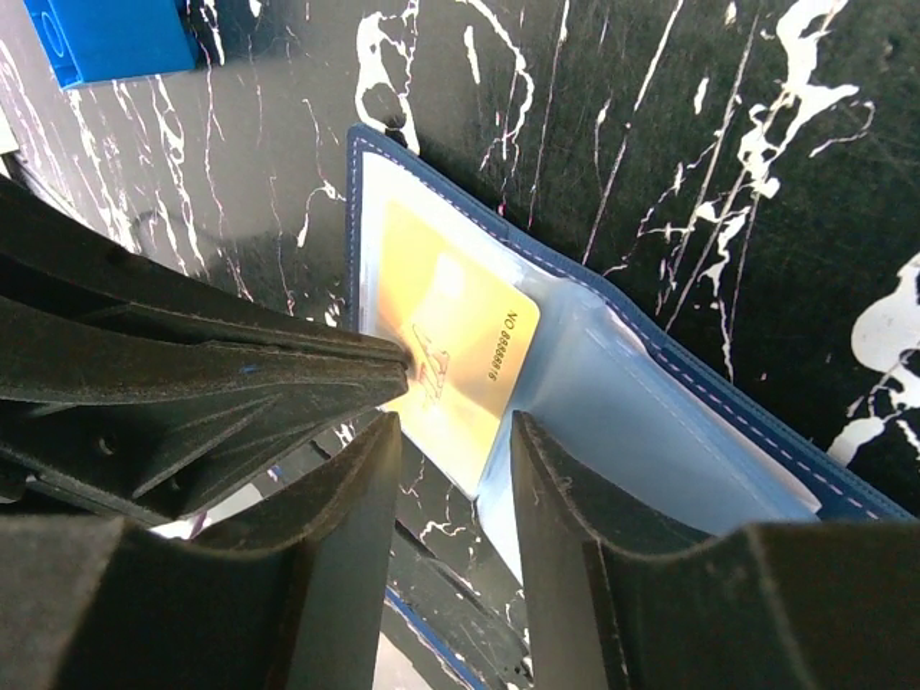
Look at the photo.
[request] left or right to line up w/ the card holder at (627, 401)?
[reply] Right.
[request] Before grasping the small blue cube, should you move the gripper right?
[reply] No.
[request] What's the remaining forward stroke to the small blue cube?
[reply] 4.4 inches.
